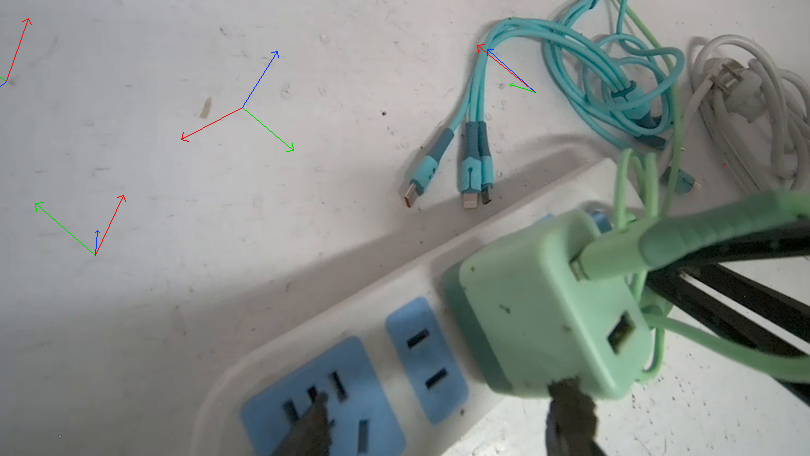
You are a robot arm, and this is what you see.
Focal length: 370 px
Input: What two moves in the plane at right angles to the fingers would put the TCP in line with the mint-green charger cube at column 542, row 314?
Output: Move 31 mm right and 18 mm up to align with the mint-green charger cube at column 542, row 314.
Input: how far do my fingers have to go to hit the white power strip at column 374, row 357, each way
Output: I'd say 17 mm left, 0 mm up and 20 mm forward.
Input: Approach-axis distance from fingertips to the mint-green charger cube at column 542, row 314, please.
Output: The mint-green charger cube at column 542, row 314: 17 mm.
